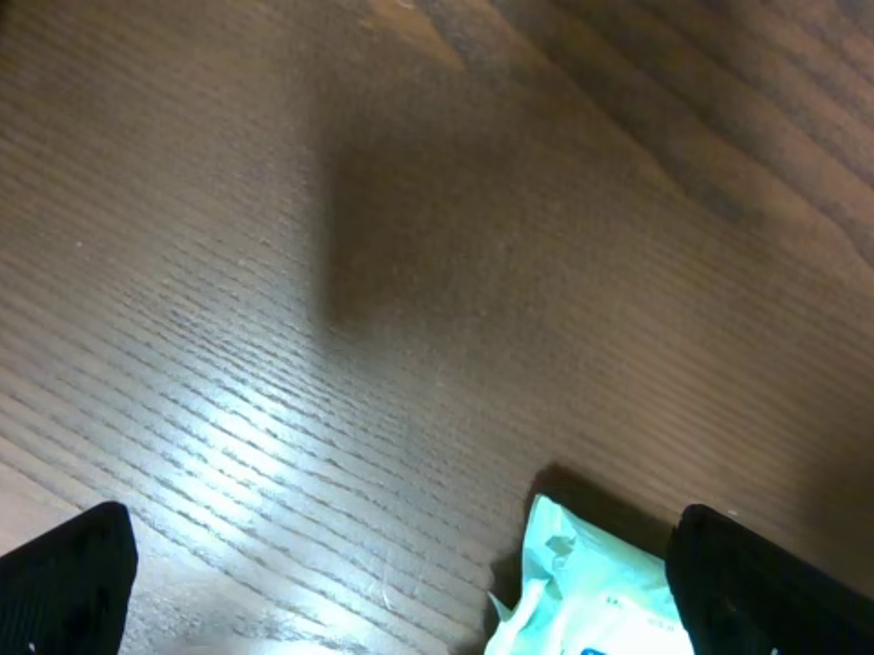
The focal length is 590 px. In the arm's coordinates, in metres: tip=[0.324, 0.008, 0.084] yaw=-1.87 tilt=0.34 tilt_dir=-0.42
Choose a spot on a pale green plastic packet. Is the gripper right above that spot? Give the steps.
Pale green plastic packet: pixel (598, 608)
Spot straight below the gripper: (382, 398)
Error right in the picture ≈ 0.067 m
Error up in the picture ≈ -0.062 m
Picture right, in the arm's axes = (cos(yaw), sin(yaw)) = (cos(-1.87), sin(-1.87)) = (-0.295, -0.956)
Picture up, in the arm's axes = (-sin(yaw), cos(yaw)) = (0.956, -0.295)
Move = error right · picture right + error up · picture up = 0.067 · (-0.295, -0.956) + (-0.062) · (0.956, -0.295) = (-0.079, -0.046) m
Goal = tip + move = (0.324, 0.008) + (-0.079, -0.046) = (0.245, -0.038) m
Length of the move = √((-0.079)² + (-0.046)²) = 0.091 m
Lined up (within 0.02 m)? 0.091 ≥ 0.02, so no
